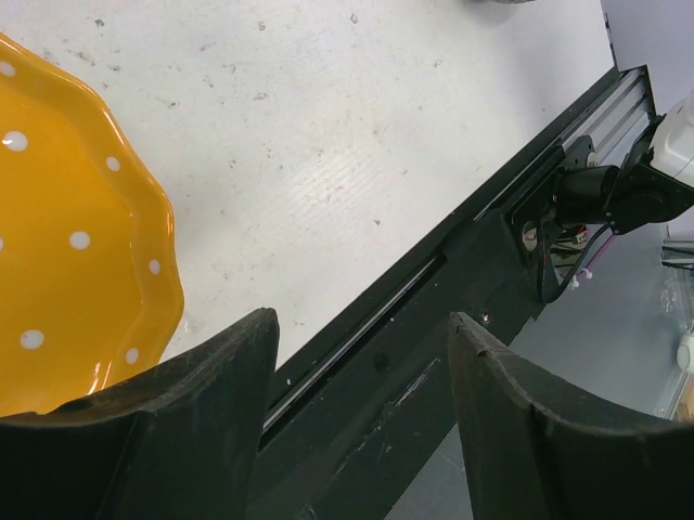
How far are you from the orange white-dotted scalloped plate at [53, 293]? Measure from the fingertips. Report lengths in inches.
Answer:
5.3
